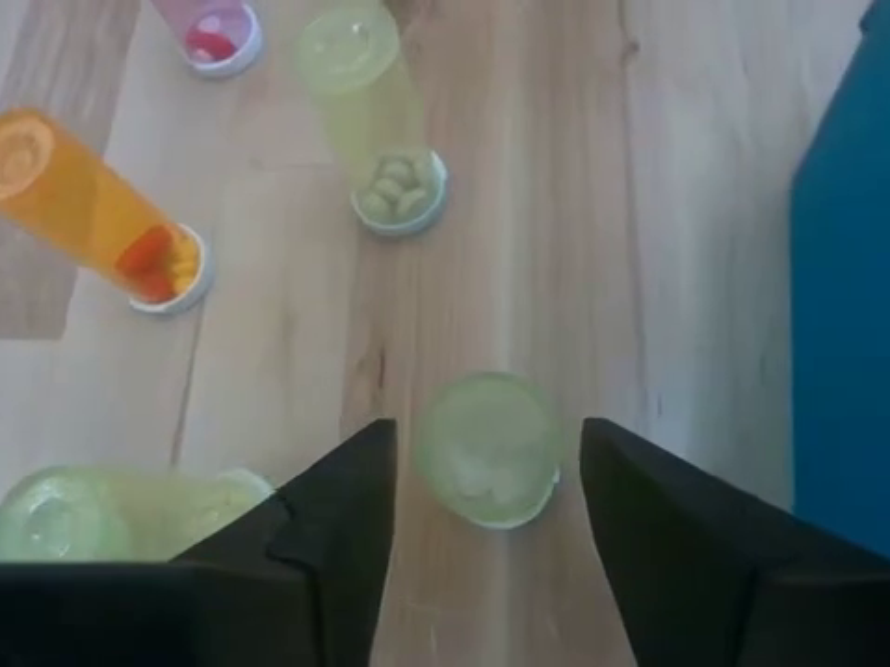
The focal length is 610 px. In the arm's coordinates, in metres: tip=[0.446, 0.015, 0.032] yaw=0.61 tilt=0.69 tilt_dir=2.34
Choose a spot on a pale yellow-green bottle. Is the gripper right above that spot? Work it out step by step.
Pale yellow-green bottle: at (487, 446)
Where the gripper would land: (500, 466)
Offset right in the picture ≈ -0.003 m
Offset up in the picture ≈ 0.005 m
Picture right, in the arm's axes = (cos(yaw), sin(yaw)) = (cos(0.61), sin(0.61)) = (0.820, 0.573)
Picture up, in the arm's axes = (-sin(yaw), cos(yaw)) = (-0.573, 0.820)
Move = offset right × picture right + offset up × picture up = -0.003 × (0.820, 0.573) + 0.005 × (-0.573, 0.820) = (-0.005, 0.002) m
Goal = tip + move = (0.446, 0.015) + (-0.005, 0.002) = (0.441, 0.017) m
Distance to move = √((-0.005)² + 0.002²) = 0.005 m
Lined up (within 0.02 m)? 0.005 < 0.02, so yes
